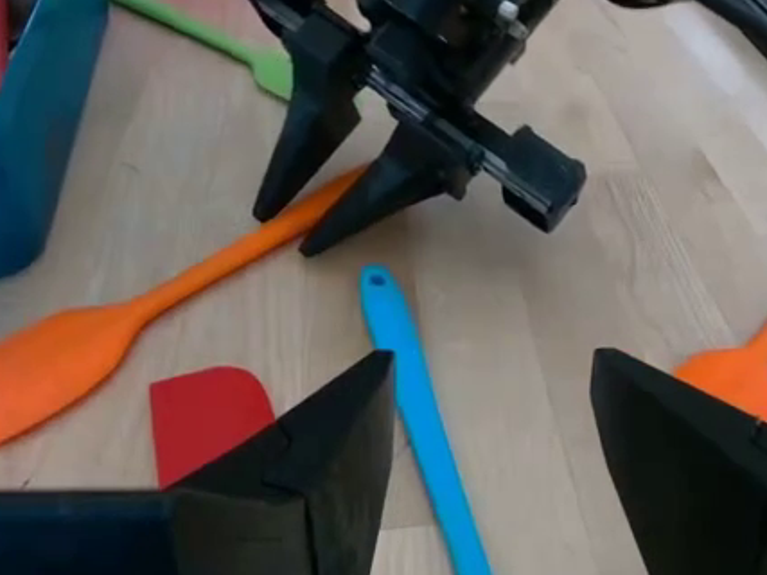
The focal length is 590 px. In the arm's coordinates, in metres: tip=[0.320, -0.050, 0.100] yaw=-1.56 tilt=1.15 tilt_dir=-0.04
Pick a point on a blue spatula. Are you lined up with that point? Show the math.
Blue spatula: pixel (424, 415)
Going straight down, the gripper lands at: (432, 563)
Gap right in the image ~ -0.004 m
Gap up in the image ~ 0.046 m
Image right, in the arm's axes = (cos(yaw), sin(yaw)) = (cos(-1.56), sin(-1.56)) = (0.011, -1.000)
Image up, in the arm's axes = (-sin(yaw), cos(yaw)) = (1.000, 0.011)
Move = gap right * image right + gap up * image up = -0.004 * (0.011, -1.000) + 0.046 * (1.000, 0.011) = (0.046, 0.005) m
Goal = tip + move = (0.320, -0.050) + (0.046, 0.005) = (0.366, -0.045) m
Length of the move = sqrt(0.046**2 + 0.005**2) = 0.046 m
Lined up (within 0.02 m)? 0.046 >= 0.02, so no
